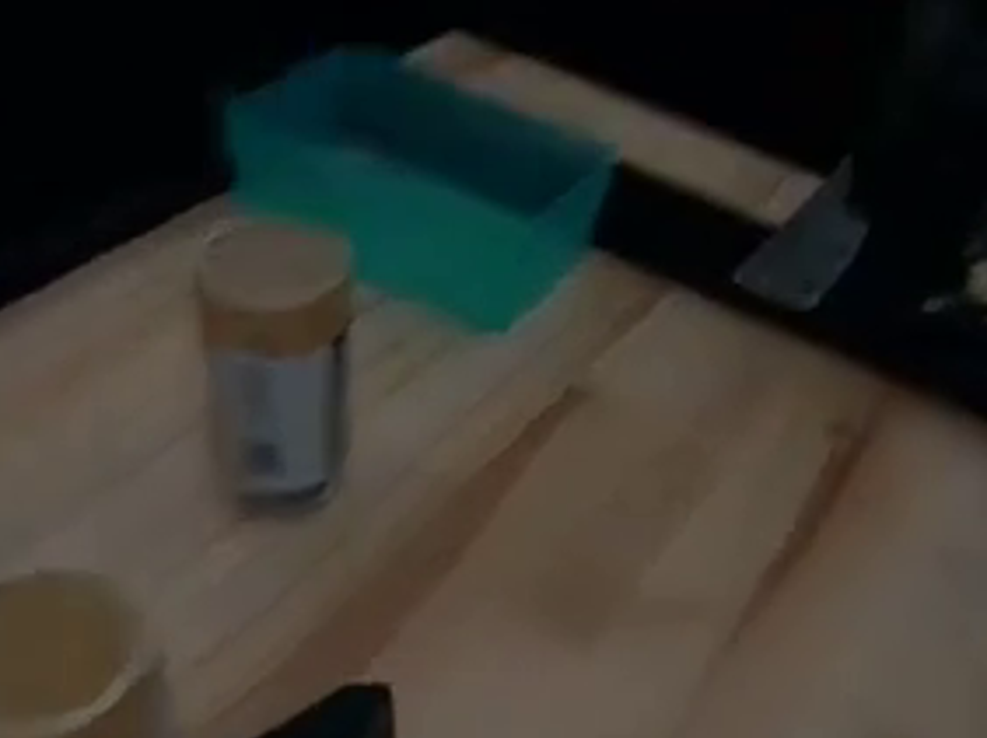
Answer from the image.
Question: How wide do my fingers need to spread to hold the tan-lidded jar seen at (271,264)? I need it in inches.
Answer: 2.0 in

